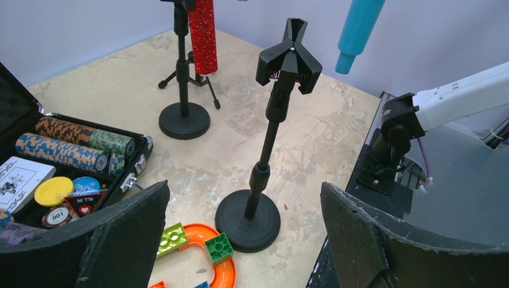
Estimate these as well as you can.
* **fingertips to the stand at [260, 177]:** 18.3 cm
